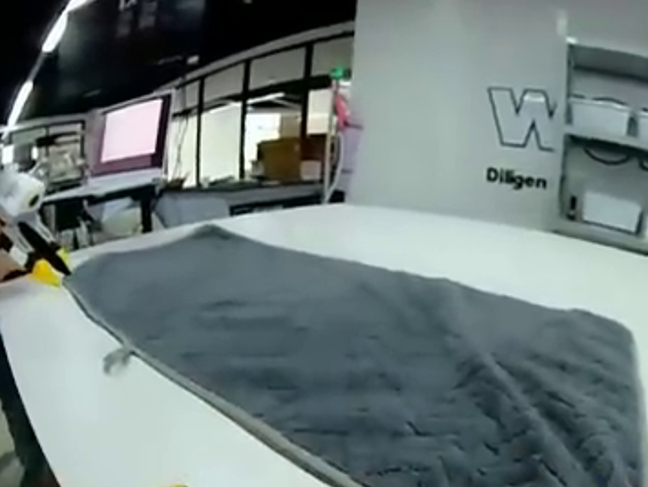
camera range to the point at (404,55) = 2.80 m
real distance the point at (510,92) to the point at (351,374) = 2.87 m
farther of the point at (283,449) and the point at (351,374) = the point at (351,374)
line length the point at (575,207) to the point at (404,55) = 1.73 m
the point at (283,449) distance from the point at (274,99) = 4.73 m
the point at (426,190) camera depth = 2.91 m
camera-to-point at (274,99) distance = 4.47 m
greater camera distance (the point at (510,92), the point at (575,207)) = the point at (510,92)
